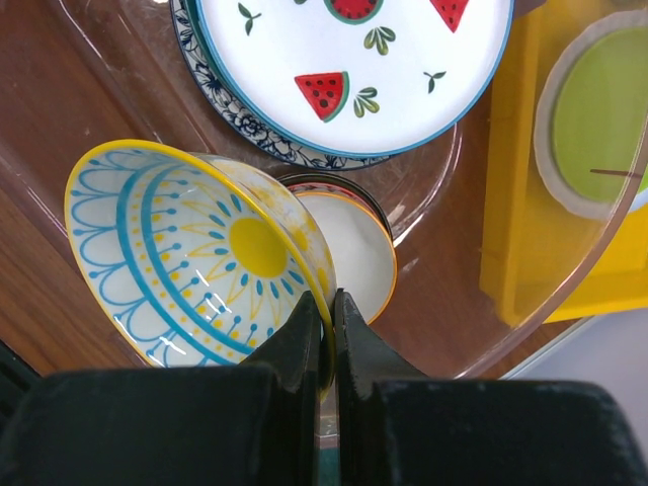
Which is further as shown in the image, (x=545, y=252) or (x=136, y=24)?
(x=545, y=252)

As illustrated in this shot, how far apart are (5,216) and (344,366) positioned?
343 mm

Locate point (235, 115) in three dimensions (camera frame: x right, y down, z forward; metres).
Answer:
(-0.066, -0.091, 0.272)

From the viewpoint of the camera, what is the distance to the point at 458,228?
1.287 ft

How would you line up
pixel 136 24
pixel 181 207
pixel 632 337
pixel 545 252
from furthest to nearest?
pixel 632 337 → pixel 545 252 → pixel 136 24 → pixel 181 207

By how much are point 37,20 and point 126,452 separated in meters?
0.359

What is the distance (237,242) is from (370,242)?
0.124 m

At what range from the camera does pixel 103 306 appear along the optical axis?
6.87 inches

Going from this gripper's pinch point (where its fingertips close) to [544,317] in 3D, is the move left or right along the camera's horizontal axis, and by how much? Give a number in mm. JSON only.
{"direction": "right", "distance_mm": 132}

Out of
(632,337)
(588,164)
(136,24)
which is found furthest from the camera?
(632,337)

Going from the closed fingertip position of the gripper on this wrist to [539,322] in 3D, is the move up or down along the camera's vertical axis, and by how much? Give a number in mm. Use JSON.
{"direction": "down", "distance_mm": 27}

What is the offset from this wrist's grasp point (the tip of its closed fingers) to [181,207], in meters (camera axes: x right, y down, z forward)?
(-0.064, -0.036, 0.024)

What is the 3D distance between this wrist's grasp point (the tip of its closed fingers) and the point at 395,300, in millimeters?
258

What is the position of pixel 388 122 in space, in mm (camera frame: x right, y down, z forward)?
(38, -87, 271)

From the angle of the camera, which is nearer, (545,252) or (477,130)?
(477,130)

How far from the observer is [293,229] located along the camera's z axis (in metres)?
0.128

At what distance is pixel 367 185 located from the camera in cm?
35.9

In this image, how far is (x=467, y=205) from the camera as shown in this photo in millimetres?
387

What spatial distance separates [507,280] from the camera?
35.0 centimetres

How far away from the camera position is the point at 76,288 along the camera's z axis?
32.8 centimetres

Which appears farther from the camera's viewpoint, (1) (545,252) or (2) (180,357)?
(1) (545,252)

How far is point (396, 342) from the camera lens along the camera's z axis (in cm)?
41.0

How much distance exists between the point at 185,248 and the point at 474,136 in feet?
0.953

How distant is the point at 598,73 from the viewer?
340 mm

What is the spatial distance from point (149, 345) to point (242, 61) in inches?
6.95

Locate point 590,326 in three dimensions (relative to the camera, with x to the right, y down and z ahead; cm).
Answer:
(32.9, 9.8, 50.1)

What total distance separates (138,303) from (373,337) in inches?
5.20
